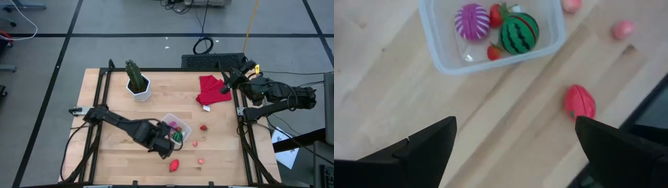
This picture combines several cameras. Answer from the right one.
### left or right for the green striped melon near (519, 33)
right

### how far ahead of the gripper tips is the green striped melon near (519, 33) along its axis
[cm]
16.4cm

